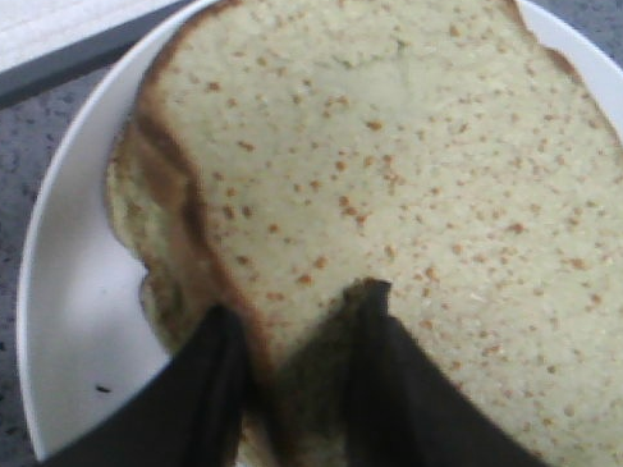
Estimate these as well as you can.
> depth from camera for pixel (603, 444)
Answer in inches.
about 5.3 in
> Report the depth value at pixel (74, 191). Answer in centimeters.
about 13.7 cm
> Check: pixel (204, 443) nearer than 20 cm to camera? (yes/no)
yes
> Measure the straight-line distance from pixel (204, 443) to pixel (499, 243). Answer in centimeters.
about 7.9 cm
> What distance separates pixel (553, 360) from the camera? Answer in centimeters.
about 13.2 cm
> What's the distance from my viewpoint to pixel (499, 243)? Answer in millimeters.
about 132 mm
